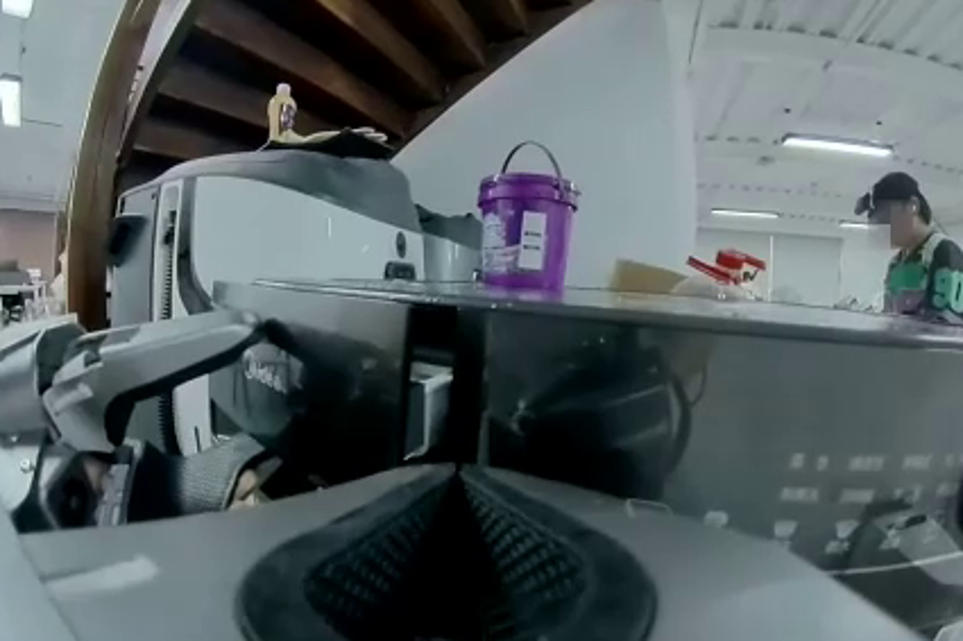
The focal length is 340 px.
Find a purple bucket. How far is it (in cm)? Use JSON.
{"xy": [529, 209], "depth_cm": 48.9}
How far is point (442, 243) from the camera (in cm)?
113.8
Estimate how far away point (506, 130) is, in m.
1.580
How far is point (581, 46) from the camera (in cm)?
139.2
